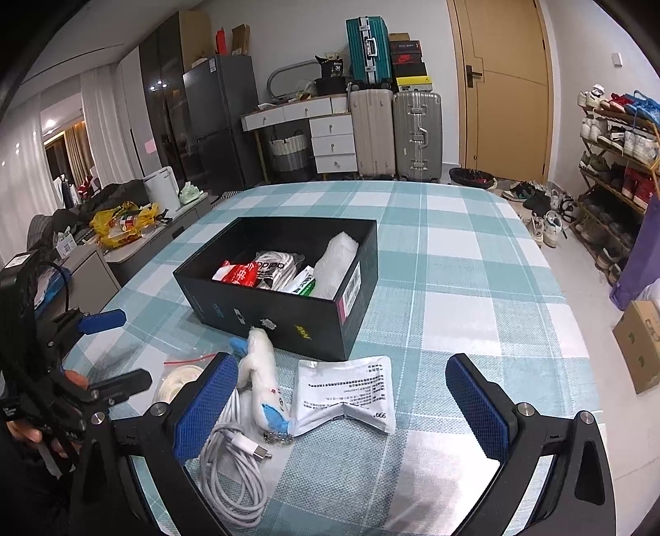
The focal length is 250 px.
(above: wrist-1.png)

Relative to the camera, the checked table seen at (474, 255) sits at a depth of 30.3 cm.
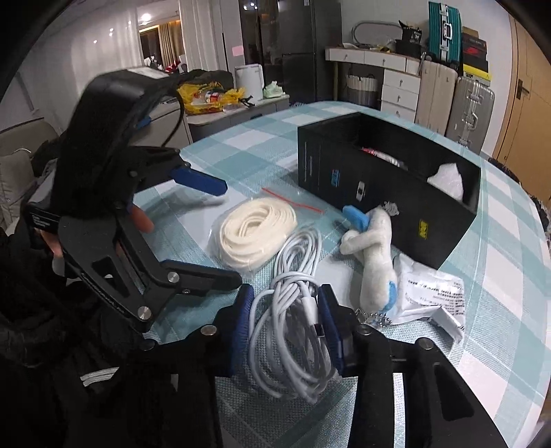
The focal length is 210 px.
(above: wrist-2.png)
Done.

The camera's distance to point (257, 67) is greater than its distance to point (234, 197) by 61.7 cm.
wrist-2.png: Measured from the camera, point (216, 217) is 21.4 cm away.
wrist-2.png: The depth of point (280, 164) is 27.9 cm.
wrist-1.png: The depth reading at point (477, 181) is 106.9 cm.
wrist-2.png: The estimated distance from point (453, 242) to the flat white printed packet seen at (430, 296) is 4.7 cm.
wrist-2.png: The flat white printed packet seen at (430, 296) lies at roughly 13.5 cm from the camera.
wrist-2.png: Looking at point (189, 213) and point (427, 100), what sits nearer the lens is point (189, 213).
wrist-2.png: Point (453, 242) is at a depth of 12.4 cm.
